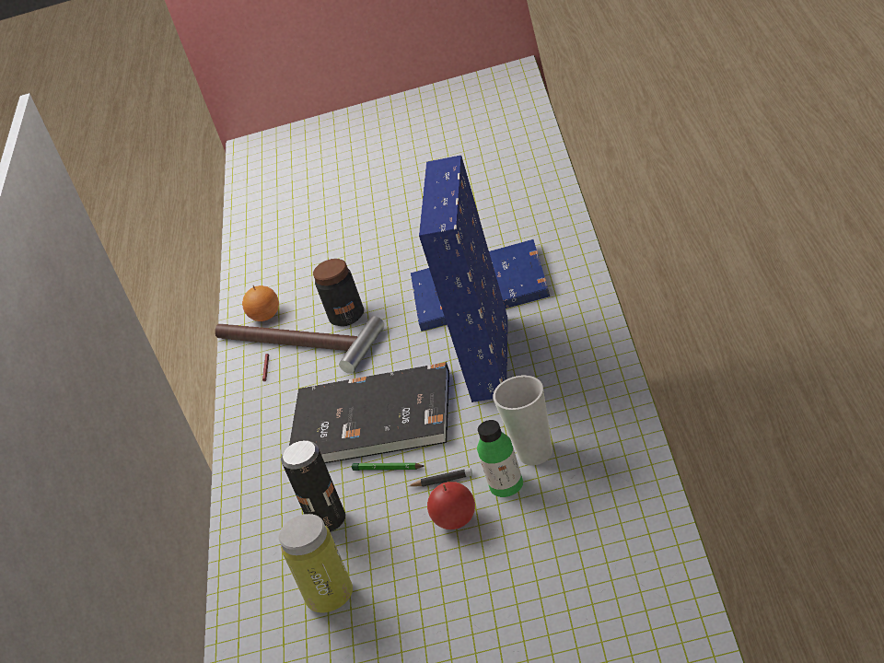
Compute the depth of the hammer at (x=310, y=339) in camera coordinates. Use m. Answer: ~2.33 meters.
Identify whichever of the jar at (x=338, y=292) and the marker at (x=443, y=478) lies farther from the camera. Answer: The jar.
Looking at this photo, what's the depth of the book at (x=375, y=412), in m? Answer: ~2.15 meters.
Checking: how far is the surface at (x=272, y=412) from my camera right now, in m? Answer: ~2.24 meters.
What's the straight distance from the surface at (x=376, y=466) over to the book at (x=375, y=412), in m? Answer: ~0.11 meters.
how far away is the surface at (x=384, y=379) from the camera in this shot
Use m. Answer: ~2.20 meters.
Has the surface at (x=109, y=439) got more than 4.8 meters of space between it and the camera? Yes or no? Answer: No.
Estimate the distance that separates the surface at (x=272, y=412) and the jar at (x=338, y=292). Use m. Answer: ~0.23 meters.
